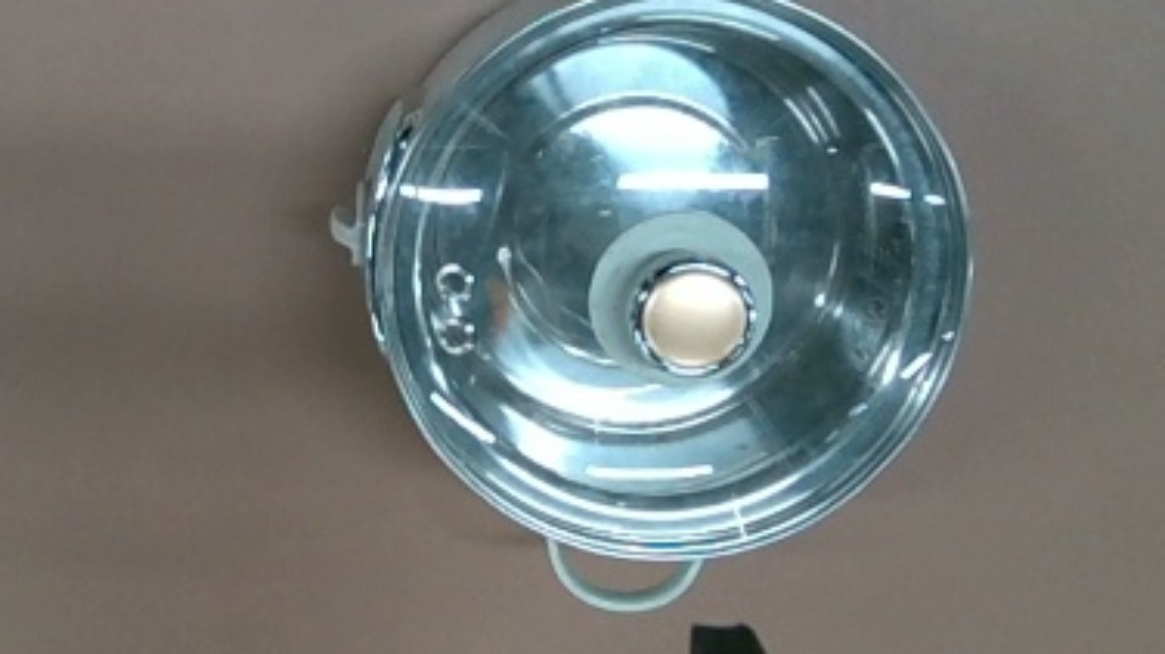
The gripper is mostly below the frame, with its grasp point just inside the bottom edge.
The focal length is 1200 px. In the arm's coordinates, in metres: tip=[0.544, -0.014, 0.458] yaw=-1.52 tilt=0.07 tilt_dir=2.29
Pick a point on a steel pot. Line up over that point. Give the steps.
Steel pot: pixel (652, 237)
Spot straight below the gripper: (428, 224)
Gap right in the picture: about 0.086 m
Gap up in the picture: about 0.002 m
Picture right, in the arm's axes = (cos(yaw), sin(yaw)) = (cos(-1.52), sin(-1.52)) = (0.051, -0.999)
Picture up, in the arm's axes = (-sin(yaw), cos(yaw)) = (0.999, 0.051)
Move = gap right * picture right + gap up * picture up = 0.086 * (0.051, -0.999) + 0.002 * (0.999, 0.051) = (0.006, -0.086) m
New position = tip + move = (0.544, -0.014) + (0.006, -0.086) = (0.550, -0.100) m
Distance to move = sqrt(0.006^2 + (-0.086)^2) = 0.086 m
Lined up before moving (within 0.02 m)? 0.086 >= 0.02, so no
